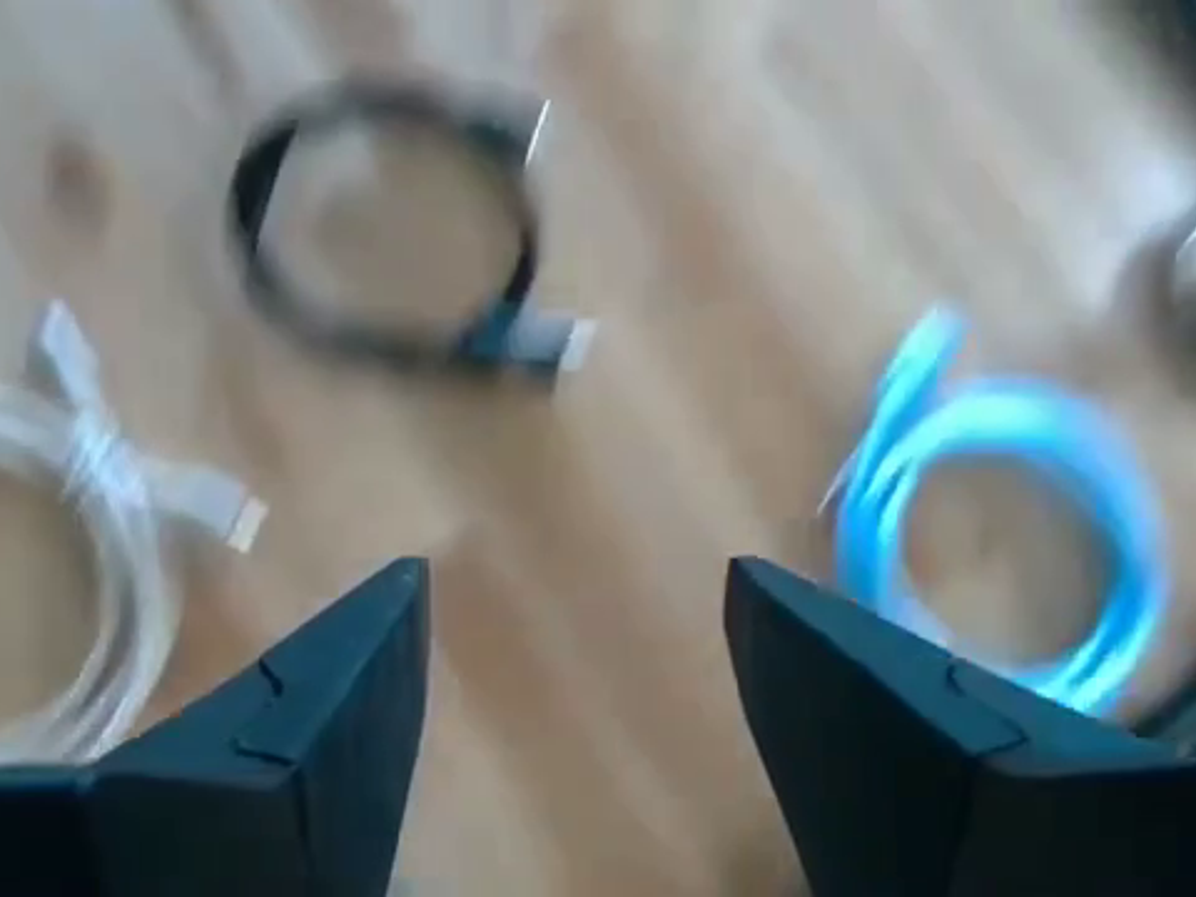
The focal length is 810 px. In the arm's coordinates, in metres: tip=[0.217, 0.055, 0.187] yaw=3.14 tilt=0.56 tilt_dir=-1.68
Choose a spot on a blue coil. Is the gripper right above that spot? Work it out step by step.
Blue coil: at (1010, 522)
Going straight down, the gripper lands at: (505, 603)
Offset right in the image ≈ 0.213 m
Offset up in the image ≈ 0.033 m
Image right, in the arm's axes = (cos(yaw), sin(yaw)) = (cos(3.14), sin(3.14)) = (-1.000, 0.002)
Image up, in the arm's axes = (-sin(yaw), cos(yaw)) = (-0.002, -1.000)
Move = offset right × image right + offset up × image up = 0.213 × (-1.000, 0.002) + 0.033 × (-0.002, -1.000) = (-0.213, -0.033) m
Target = tip + move = (0.217, 0.055) + (-0.213, -0.033) = (0.004, 0.022) m
Distance to move = √((-0.213)² + (-0.033)²) = 0.216 m
Lined up (within 0.02 m)? 0.216 ≥ 0.02, so no
